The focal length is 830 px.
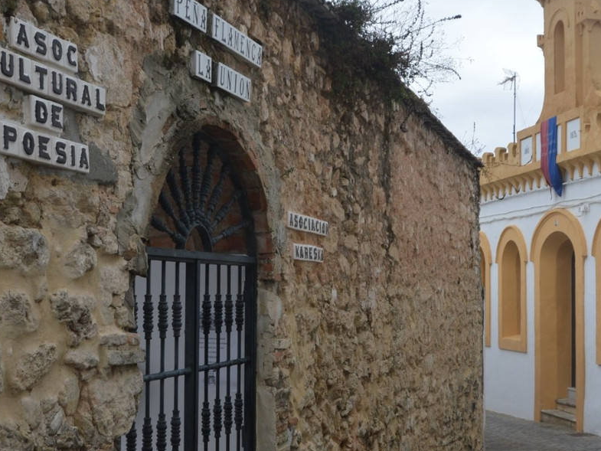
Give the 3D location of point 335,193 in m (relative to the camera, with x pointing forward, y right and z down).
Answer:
(5.65, 0.24, -0.22)

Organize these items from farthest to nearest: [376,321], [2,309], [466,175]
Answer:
1. [466,175]
2. [376,321]
3. [2,309]

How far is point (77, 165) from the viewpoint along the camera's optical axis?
9.81 feet

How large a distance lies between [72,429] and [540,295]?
15365 millimetres

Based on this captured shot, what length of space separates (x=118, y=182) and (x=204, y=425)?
5.09 ft

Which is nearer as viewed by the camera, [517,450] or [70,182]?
[70,182]

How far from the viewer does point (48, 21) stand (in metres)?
2.91

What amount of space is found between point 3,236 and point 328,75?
10.7 feet

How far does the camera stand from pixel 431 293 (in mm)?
8112

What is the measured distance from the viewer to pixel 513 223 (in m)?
18.3

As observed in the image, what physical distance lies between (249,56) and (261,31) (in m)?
0.32

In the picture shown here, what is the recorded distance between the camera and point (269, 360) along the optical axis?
4615 millimetres

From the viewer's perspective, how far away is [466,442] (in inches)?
374

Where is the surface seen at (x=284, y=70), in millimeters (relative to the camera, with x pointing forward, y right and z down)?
(4878, -93, -904)

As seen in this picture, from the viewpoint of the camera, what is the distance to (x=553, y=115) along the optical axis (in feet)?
56.4

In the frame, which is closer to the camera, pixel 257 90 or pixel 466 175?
pixel 257 90

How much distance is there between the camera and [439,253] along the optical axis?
8.47 metres

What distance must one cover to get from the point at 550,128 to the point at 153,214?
1447 centimetres

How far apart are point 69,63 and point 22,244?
679 mm

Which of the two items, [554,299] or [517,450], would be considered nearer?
[517,450]

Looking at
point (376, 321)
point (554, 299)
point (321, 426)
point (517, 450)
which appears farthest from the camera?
point (554, 299)

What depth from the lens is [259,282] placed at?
4.68 metres

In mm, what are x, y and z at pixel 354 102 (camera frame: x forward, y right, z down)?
(5993, 390, -877)
